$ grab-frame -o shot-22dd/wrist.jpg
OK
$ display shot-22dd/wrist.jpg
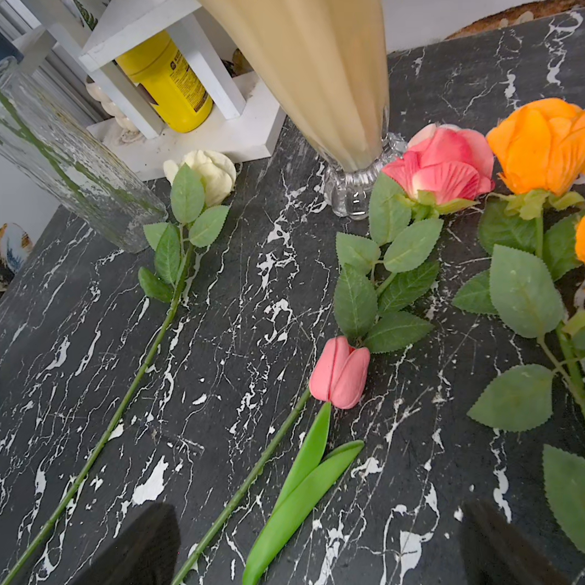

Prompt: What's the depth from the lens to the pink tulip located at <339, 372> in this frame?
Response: Looks like 24.7 cm.

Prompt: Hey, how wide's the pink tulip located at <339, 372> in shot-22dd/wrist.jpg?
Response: About 3.5 cm across.

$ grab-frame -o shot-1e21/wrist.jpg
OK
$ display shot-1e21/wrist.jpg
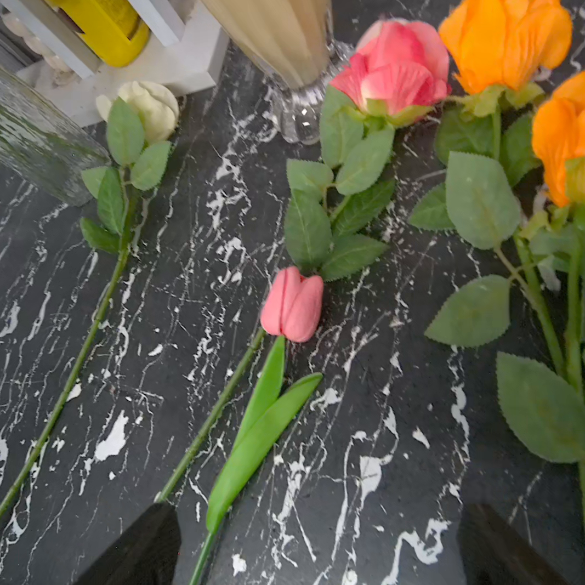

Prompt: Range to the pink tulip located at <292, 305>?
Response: The depth is 23.2 cm.

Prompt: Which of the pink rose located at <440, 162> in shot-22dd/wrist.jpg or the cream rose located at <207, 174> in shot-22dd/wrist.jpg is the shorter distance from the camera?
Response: It looks like the pink rose is nearer.

